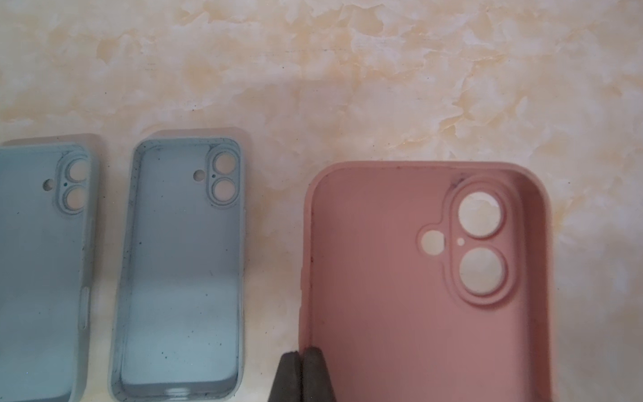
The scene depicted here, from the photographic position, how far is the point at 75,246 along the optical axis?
17.7cm

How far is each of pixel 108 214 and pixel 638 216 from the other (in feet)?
1.23

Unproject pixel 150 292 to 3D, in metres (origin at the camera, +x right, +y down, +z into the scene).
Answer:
(-0.107, 0.053, 0.179)

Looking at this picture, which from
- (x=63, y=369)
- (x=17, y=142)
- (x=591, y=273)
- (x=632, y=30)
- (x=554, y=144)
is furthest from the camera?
(x=632, y=30)

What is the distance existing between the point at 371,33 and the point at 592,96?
185 mm

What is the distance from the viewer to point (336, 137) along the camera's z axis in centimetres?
22.1

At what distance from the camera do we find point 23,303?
166 millimetres

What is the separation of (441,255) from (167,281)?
160 mm

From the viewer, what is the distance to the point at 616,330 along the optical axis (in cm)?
21.7

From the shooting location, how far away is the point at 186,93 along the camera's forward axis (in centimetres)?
21.3

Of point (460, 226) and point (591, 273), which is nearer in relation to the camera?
point (460, 226)

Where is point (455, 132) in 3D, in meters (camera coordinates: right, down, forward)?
(0.100, -0.049, 0.236)

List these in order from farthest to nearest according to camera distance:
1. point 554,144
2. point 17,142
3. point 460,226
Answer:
point 554,144, point 17,142, point 460,226

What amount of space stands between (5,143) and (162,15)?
0.14 meters

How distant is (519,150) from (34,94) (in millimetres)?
356

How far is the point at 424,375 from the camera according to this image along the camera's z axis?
0.10 metres

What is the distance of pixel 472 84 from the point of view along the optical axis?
0.25m

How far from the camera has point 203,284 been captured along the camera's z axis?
18.4cm

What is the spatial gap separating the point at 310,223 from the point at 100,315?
0.530 ft

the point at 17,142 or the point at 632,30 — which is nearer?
the point at 17,142

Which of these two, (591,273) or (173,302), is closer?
(173,302)

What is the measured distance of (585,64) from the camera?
0.877ft

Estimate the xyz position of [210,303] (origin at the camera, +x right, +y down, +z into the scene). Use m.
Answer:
(-0.069, 0.059, 0.183)
